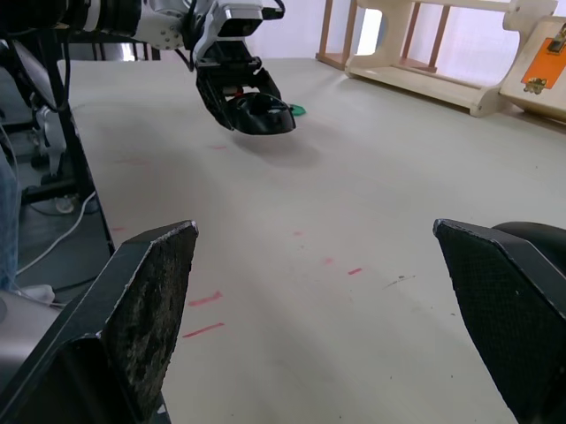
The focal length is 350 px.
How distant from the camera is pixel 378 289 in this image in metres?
0.224

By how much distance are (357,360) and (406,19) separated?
2.713 feet

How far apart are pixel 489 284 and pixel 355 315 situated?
13.6 cm

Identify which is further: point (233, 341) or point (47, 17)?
point (47, 17)

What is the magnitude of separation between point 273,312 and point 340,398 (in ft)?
0.195

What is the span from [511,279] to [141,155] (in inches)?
13.74

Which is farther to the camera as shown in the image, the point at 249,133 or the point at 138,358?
the point at 249,133

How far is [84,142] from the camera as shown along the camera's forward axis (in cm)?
36.7

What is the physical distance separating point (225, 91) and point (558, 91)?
21.43 inches

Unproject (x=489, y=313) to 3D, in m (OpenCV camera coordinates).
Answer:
(0.046, 0.024, 0.076)

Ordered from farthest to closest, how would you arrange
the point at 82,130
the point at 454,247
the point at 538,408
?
1. the point at 82,130
2. the point at 454,247
3. the point at 538,408

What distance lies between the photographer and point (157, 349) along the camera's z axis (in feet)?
0.238

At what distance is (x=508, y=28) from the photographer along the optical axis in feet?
1.851

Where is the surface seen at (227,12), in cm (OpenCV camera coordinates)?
(-5.1, -18.5, 32.8)

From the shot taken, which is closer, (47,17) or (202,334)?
(202,334)

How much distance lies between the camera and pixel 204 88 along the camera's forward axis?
0.384 metres

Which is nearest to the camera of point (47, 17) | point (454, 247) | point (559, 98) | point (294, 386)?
point (454, 247)

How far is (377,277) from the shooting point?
23.4 cm

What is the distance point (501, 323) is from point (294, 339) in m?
0.129

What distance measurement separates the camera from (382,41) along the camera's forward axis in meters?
0.783

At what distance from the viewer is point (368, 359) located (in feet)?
0.584

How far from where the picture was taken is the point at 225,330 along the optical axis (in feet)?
0.608

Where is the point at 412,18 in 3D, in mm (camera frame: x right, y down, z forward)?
(355, -510, 929)
